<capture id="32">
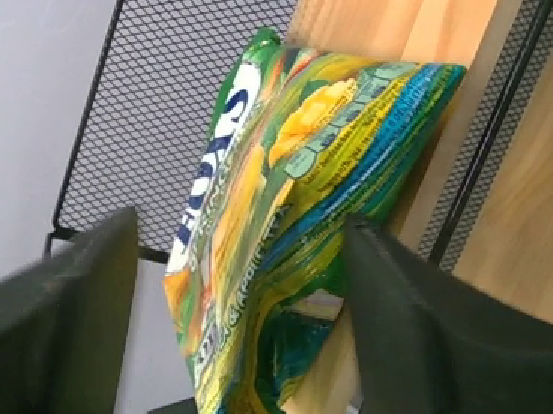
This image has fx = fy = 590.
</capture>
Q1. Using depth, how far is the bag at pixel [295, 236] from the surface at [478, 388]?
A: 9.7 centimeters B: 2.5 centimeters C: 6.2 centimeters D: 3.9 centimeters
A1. A: 9.7 centimeters

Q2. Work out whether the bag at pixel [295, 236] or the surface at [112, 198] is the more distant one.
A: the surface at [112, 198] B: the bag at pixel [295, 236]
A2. A: the surface at [112, 198]

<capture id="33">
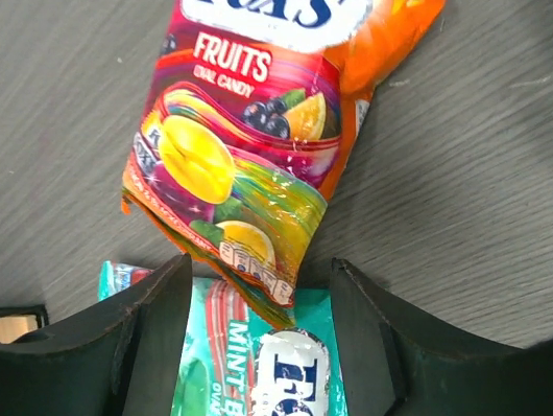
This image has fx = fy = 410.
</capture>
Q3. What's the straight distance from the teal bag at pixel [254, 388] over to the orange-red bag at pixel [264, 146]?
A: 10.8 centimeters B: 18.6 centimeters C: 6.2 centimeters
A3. A: 10.8 centimeters

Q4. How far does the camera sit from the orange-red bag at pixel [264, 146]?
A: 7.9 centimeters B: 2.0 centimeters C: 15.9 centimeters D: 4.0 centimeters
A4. C: 15.9 centimeters

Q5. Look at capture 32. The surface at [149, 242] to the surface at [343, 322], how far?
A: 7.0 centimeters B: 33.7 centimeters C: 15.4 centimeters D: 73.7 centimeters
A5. C: 15.4 centimeters

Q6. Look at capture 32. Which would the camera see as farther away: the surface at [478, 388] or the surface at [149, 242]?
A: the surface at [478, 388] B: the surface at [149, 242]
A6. B: the surface at [149, 242]

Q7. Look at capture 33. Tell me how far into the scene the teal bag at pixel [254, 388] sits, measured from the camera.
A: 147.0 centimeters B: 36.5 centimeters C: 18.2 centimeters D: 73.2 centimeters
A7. C: 18.2 centimeters

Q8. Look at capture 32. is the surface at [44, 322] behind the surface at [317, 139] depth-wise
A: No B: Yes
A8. A: No

